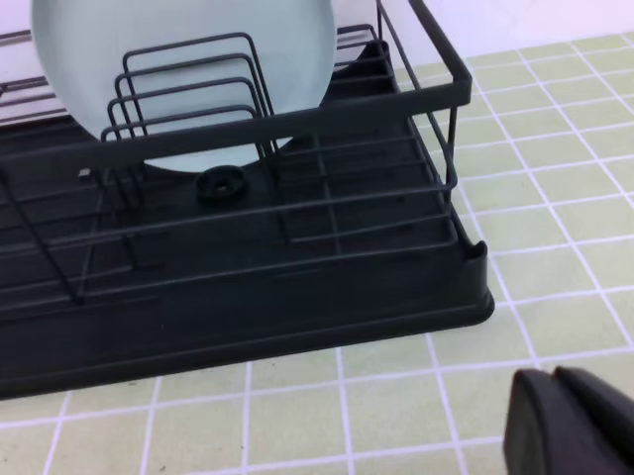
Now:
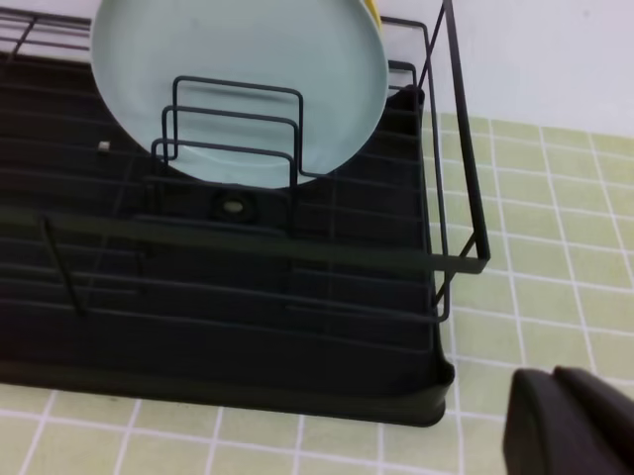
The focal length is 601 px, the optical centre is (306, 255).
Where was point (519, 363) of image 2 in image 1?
[564, 242]
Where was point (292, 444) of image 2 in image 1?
[334, 376]
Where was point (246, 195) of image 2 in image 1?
[231, 173]
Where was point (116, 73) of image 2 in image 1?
[72, 85]
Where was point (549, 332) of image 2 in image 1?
[588, 208]
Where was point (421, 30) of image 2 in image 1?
out of view
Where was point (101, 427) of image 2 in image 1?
[123, 410]
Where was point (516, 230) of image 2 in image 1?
[521, 133]
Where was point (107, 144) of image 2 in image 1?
[87, 171]
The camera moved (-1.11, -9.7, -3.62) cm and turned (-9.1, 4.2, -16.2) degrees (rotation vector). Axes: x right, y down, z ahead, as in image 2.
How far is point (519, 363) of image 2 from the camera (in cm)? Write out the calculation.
Same point in image 1: (564, 242)
Lens distortion: small
Corrected for the turn = (564, 242) rotated by (9.1, -4.2, 16.2) degrees = (522, 214)
Disparity in y = 214 - 363 = -149 px
Pixels from centre = 214 - 255 = -41 px
Depth = (focal length * move down - pixels from centre * move ahead) / disparity = (601 * (-9.7) - (-41) * (-3.62)) / (-149) = (-5829.7 - 148.42) / (-149) = -5978.12 / (-149) = 40.1 cm
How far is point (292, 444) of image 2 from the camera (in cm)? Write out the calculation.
Same point in image 1: (334, 376)
Lens distortion: small
Corrected for the turn = (334, 376) rotated by (9.1, -4.2, 16.2) degrees = (269, 277)
Disparity in y = 277 - 444 = -167 px
Pixels from centre = 277 - 255 = 22 px
Depth = (focal length * move down - pixels from centre * move ahead) / disparity = (601 * (-9.7) - 22 * (-3.62)) / (-167) = (-5829.7 - (-79.64)) / (-167) = -5750.06 / (-167) = 34.4 cm
